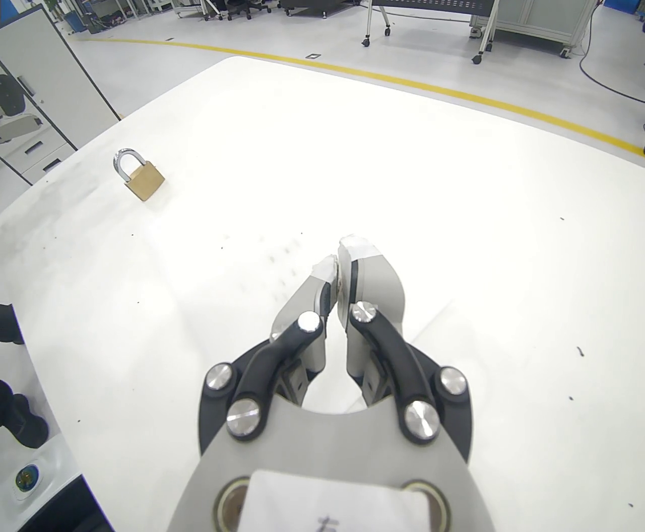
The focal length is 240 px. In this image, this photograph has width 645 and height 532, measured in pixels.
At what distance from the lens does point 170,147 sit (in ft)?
1.274

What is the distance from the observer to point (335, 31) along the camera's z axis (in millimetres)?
2705

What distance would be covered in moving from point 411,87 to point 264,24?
9.466 ft

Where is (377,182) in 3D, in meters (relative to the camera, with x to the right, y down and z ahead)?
(0.065, -0.085, 0.287)

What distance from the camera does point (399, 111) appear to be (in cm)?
36.4

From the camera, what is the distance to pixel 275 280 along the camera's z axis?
0.235 meters

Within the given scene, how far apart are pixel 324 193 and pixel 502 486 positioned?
0.292 m

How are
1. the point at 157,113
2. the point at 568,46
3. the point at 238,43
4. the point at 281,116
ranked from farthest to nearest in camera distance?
the point at 238,43 > the point at 568,46 > the point at 157,113 > the point at 281,116

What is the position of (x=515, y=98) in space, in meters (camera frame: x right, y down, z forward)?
(1.300, -1.044, 1.526)

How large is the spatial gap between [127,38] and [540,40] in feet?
19.857

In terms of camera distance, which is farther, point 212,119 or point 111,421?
point 212,119

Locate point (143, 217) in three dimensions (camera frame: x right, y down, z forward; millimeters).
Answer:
(-239, -48, 310)

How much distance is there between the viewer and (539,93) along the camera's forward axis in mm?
1540

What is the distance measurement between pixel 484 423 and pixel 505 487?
0.128 feet

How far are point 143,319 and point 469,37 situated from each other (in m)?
3.384

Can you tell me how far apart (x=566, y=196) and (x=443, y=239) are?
15.2 cm

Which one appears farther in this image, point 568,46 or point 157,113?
point 568,46

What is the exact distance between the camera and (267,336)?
8.20 inches

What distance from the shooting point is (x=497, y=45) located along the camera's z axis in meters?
2.045

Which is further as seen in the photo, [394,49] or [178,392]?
[394,49]

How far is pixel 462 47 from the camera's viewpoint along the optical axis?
6.832 ft

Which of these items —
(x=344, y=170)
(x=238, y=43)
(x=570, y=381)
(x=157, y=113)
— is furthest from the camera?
(x=238, y=43)

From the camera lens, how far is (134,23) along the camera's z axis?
417.8 centimetres
